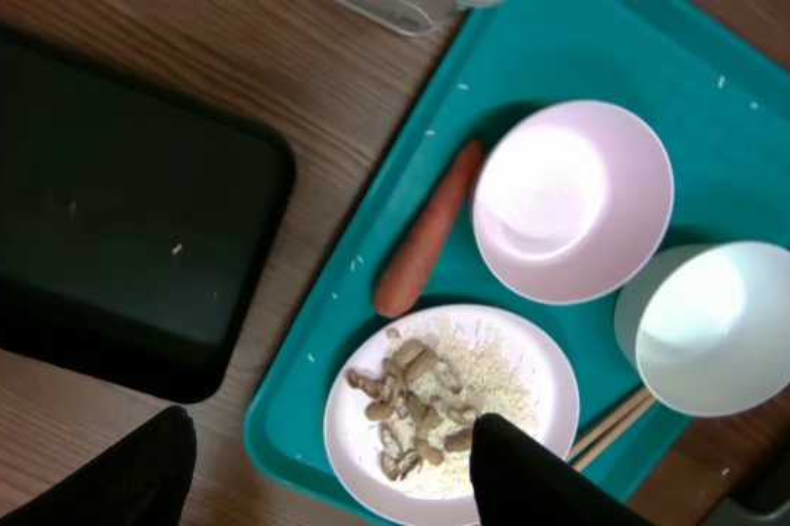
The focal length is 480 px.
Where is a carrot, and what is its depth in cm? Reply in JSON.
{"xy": [403, 282], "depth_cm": 30.9}
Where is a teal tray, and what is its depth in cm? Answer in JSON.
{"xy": [637, 53], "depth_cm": 30.2}
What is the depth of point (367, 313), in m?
0.339
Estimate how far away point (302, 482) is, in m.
0.360
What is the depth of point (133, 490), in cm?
6.9
